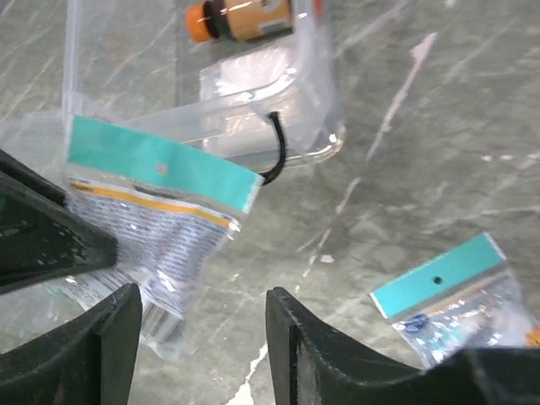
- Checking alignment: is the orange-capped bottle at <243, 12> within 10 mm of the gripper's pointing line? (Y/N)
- N.
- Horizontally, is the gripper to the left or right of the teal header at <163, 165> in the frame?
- Right.
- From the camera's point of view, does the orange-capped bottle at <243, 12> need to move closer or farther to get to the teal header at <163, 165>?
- Closer.
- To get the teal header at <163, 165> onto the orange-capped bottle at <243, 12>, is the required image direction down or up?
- Up.
